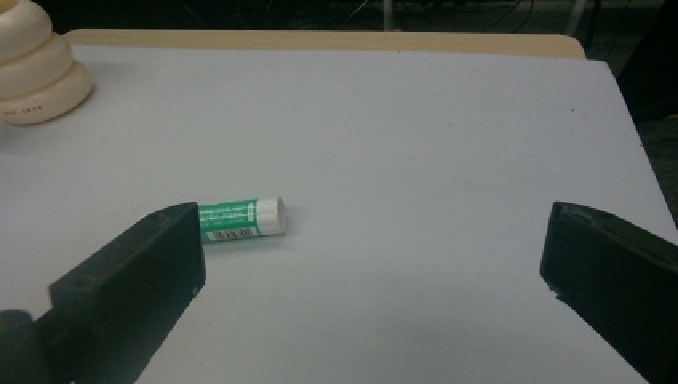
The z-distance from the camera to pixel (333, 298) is 8.0 in.
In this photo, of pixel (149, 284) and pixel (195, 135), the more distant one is pixel (195, 135).
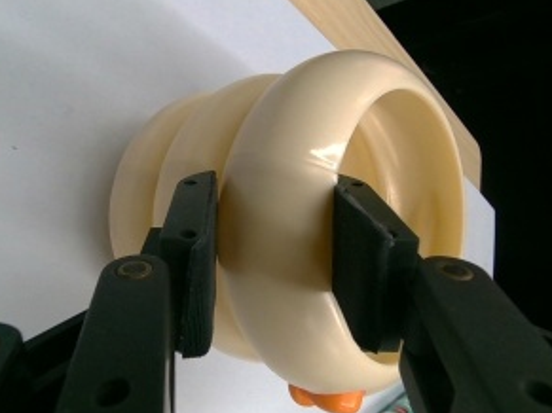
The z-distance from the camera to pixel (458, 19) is 44.4 in.
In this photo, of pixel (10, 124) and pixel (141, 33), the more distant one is pixel (141, 33).
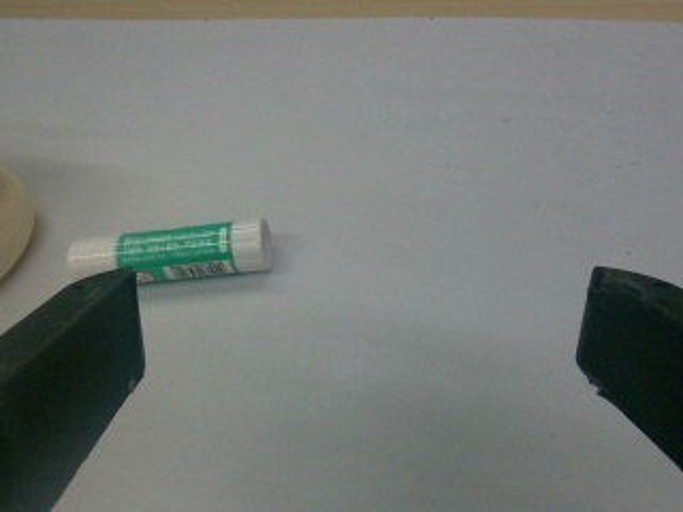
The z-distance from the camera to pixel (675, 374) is 2.9 in.
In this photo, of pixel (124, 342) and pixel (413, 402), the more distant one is pixel (413, 402).
